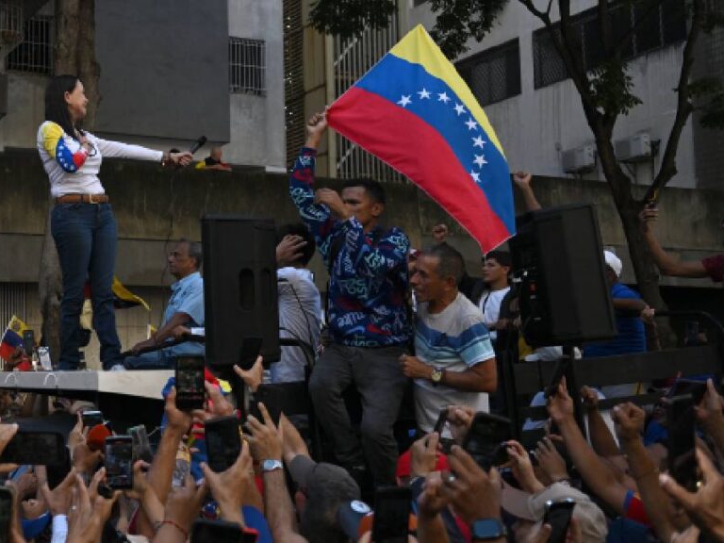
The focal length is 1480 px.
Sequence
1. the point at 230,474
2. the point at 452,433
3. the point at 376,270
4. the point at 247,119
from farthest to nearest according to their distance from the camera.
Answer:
the point at 247,119, the point at 376,270, the point at 452,433, the point at 230,474

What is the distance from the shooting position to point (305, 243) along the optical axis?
29.7ft

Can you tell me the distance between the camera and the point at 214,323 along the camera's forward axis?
7463 mm

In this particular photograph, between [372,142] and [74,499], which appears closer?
[74,499]

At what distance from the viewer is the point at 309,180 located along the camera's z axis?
8.04 meters

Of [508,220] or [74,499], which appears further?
[508,220]

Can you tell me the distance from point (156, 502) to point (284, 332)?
356cm

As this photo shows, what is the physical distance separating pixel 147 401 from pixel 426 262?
2524 millimetres

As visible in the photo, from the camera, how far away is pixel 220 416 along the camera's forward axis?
5598 millimetres

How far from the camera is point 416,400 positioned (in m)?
7.97

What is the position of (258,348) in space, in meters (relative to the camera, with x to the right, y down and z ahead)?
(-0.52, 0.39, 7.43)

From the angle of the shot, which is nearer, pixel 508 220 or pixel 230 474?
pixel 230 474

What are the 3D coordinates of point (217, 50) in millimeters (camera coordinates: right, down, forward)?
(-2592, -3960, 26404)

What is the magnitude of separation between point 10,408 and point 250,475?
23.2 feet

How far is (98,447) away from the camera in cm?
665

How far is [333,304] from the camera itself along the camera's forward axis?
8.08 m

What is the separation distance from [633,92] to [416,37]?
56.4 feet

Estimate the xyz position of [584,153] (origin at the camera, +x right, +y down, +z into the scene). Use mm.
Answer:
(4005, -2126, 26575)

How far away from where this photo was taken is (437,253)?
7.80 m

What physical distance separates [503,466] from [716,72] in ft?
62.6

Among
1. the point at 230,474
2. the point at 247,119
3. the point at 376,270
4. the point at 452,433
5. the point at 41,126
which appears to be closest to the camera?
the point at 230,474

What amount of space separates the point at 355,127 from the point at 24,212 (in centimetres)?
1056

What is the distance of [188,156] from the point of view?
8.95 metres
